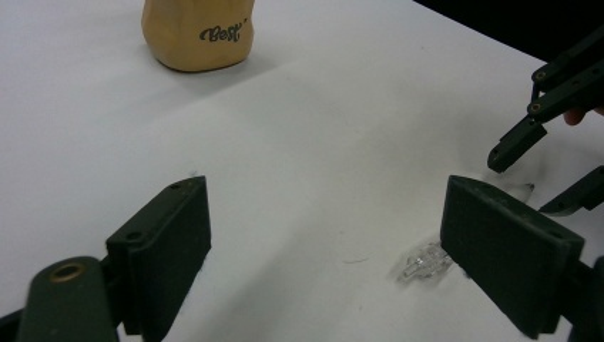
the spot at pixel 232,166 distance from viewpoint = 7.3 in
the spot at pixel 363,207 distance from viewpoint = 7.3 in
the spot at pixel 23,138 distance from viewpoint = 6.5 in
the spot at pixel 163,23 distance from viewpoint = 8.3 in
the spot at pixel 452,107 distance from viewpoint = 11.5 in
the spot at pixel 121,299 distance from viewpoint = 2.5 in
